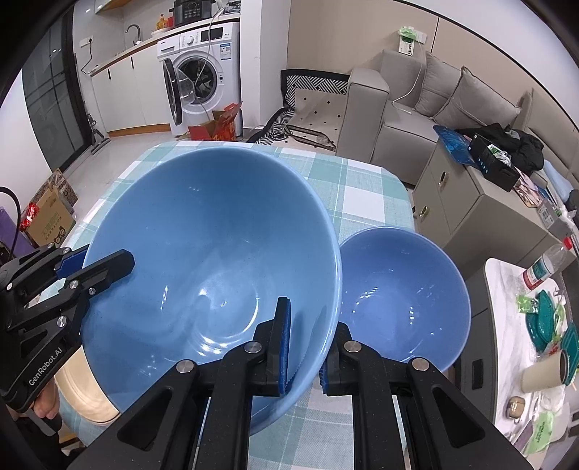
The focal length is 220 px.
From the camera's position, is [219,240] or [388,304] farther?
[388,304]

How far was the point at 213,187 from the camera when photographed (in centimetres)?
14.4

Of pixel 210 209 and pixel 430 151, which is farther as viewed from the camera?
pixel 430 151

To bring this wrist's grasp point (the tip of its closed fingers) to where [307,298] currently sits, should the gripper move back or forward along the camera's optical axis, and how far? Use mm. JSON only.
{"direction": "back", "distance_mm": 18}

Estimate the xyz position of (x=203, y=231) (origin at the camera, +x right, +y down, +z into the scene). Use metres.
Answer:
(-0.076, -0.015, 0.161)

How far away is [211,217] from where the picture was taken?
158mm

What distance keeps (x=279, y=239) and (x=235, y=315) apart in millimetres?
67

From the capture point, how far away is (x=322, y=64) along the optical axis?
1.215 metres

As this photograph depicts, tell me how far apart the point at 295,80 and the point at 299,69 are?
0.340ft

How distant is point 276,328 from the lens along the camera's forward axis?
0.293 feet

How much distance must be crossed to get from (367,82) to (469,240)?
0.792 metres

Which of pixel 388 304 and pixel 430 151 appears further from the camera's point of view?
pixel 430 151

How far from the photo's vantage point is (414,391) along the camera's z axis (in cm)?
5.3

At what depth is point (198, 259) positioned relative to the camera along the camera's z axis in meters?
0.164

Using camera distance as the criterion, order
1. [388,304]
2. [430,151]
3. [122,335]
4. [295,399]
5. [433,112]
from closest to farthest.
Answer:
1. [295,399]
2. [122,335]
3. [388,304]
4. [430,151]
5. [433,112]

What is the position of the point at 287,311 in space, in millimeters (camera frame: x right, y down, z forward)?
(-6, 29, 103)

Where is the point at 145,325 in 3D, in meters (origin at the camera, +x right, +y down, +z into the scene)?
(-0.113, 0.056, 0.127)

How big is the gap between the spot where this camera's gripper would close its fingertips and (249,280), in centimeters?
5.1

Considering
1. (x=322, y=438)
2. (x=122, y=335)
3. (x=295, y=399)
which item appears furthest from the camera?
(x=322, y=438)

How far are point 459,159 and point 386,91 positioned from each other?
1.624ft

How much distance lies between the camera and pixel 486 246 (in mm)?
502

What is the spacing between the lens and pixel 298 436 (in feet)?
0.578

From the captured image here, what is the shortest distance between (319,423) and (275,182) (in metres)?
0.239

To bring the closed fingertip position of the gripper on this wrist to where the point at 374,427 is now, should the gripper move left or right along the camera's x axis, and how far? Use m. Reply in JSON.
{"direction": "right", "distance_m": 0.017}

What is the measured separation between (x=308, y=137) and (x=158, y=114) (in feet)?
4.282

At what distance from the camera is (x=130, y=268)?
0.120 meters

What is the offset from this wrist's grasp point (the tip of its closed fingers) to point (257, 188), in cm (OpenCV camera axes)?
(-2.8, -7.6, 0.7)
